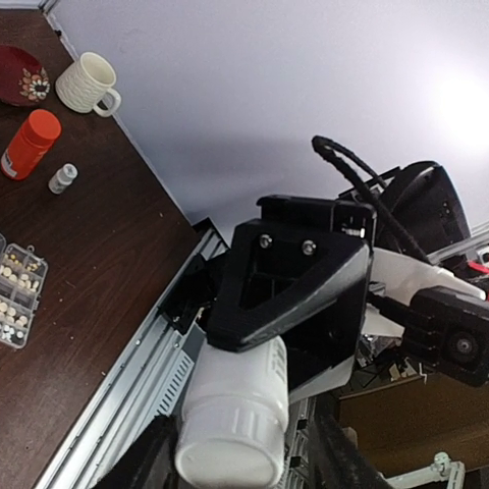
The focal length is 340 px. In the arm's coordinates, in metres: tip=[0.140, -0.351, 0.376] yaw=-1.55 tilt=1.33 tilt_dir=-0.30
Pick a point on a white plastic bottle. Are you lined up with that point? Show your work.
White plastic bottle: pixel (234, 412)
Where the gripper would land if lowered vertically: (244, 432)
Offset right in the picture ≈ -0.015 m
Offset up in the picture ≈ 0.001 m
Picture right, in the arm's axes = (cos(yaw), sin(yaw)) = (cos(-1.55), sin(-1.55)) = (0.021, -1.000)
Picture up, in the arm's axes = (-sin(yaw), cos(yaw)) = (1.000, 0.021)
Move = offset right × picture right + offset up × picture up = -0.015 × (0.021, -1.000) + 0.001 × (1.000, 0.021) = (0.001, 0.015) m
Goal = tip + move = (0.140, -0.351) + (0.001, 0.015) = (0.141, -0.336) m
Length of the move = √(0.001² + 0.015²) = 0.015 m
Lined up (within 0.02 m)? 0.015 < 0.02, so yes
